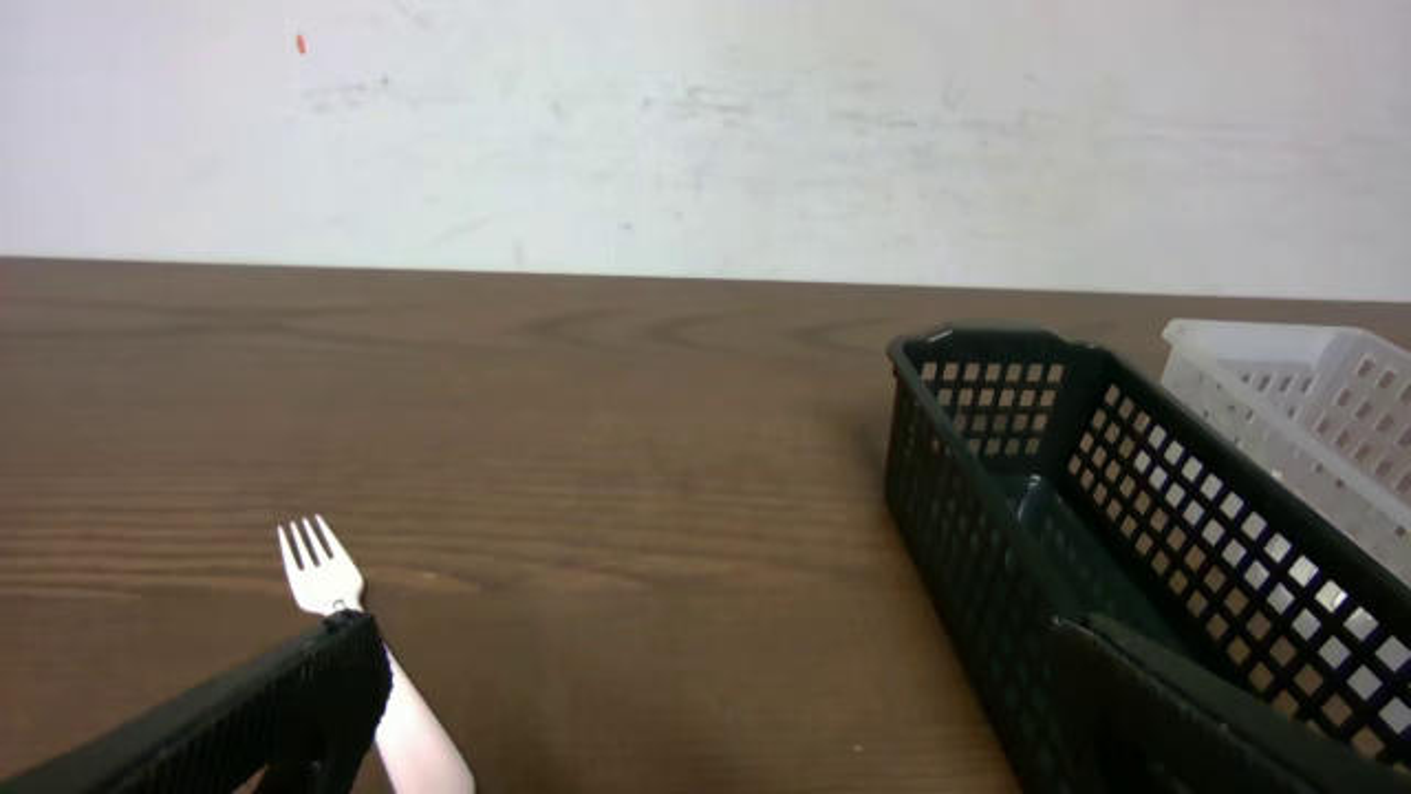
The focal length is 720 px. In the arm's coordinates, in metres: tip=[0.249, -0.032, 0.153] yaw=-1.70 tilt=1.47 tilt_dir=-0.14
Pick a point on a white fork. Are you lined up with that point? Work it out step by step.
White fork: at (424, 762)
Where the gripper would land if it went straight down: below the picture
Offset right in the picture ≈ -0.082 m
Offset up in the picture ≈ 0.077 m
Picture right, in the arm's axes = (cos(yaw), sin(yaw)) = (cos(-1.70), sin(-1.70)) = (-0.129, -0.992)
Picture up, in the arm's axes = (-sin(yaw), cos(yaw)) = (0.992, -0.129)
Move = offset right × picture right + offset up × picture up = -0.082 × (-0.129, -0.992) + 0.077 × (0.992, -0.129) = (0.087, 0.071) m
Goal = tip + move = (0.249, -0.032) + (0.087, 0.071) = (0.336, 0.039) m
Length of the move = √(0.087² + 0.071²) = 0.112 m
Lined up (within 0.02 m)? 0.112 ≥ 0.02, so no
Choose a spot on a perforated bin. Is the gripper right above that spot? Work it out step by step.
Perforated bin: at (1081, 508)
Where the gripper would land if it went straight down: below the picture
Offset right in the picture ≈ 0.213 m
Offset up in the picture ≈ 0.230 m
Picture right, in the arm's axes = (cos(yaw), sin(yaw)) = (cos(-1.70), sin(-1.70)) = (-0.129, -0.992)
Picture up, in the arm's axes = (-sin(yaw), cos(yaw)) = (0.992, -0.129)
Move = offset right × picture right + offset up × picture up = 0.213 × (-0.129, -0.992) + 0.230 × (0.992, -0.129) = (0.201, -0.241) m
Goal = tip + move = (0.249, -0.032) + (0.201, -0.241) = (0.450, -0.273) m
Length of the move = √(0.201² + (-0.241)²) = 0.314 m
Lined up (within 0.02 m)? 0.314 ≥ 0.02, so no
